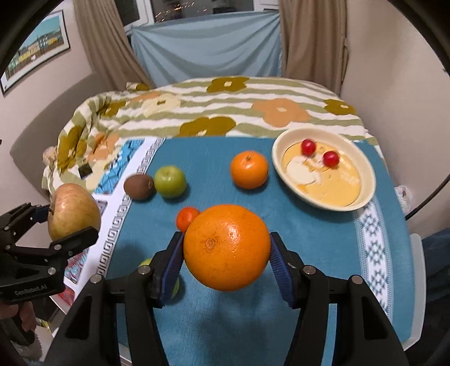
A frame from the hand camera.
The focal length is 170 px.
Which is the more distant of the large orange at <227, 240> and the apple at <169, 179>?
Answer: the apple
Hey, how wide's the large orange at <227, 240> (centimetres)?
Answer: around 5.2 cm
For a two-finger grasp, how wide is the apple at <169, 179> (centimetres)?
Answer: around 5.0 cm
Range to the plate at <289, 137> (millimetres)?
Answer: around 308 mm
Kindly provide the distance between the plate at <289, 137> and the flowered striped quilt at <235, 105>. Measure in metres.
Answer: around 0.589 m
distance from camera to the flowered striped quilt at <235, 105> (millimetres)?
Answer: around 790 mm
